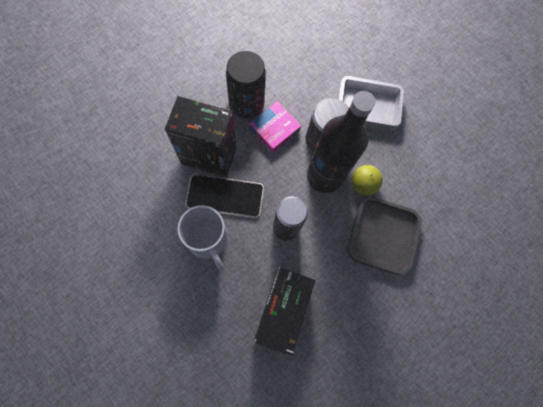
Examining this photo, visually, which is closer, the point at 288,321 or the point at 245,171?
the point at 288,321

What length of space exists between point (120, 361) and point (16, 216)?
342 millimetres

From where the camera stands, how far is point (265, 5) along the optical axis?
936mm

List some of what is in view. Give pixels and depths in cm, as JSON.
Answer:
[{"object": "tray", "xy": [384, 98], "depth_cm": 88.3}, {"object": "box", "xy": [284, 311], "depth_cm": 68.4}, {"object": "jar", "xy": [246, 84], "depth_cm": 73.2}, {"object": "bottle", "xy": [340, 145], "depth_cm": 62.5}]

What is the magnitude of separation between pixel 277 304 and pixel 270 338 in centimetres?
5.5

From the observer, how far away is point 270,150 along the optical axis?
83.8 centimetres

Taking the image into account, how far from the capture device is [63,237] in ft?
2.54

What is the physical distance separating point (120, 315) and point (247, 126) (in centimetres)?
44.3

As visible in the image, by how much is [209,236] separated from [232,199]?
3.34 inches

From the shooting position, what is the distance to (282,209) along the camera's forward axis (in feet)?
2.20

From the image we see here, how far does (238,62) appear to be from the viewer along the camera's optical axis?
0.74 meters

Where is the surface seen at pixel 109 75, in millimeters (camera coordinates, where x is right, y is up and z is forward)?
(-345, 274, 871)

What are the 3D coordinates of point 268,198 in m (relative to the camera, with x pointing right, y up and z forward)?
(-0.006, 0.009, 0.815)

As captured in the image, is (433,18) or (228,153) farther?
(433,18)

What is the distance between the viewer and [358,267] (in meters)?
0.79

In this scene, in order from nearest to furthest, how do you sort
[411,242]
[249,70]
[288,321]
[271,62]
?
1. [288,321]
2. [249,70]
3. [411,242]
4. [271,62]

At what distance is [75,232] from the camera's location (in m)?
0.78

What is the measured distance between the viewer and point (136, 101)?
85.7 centimetres
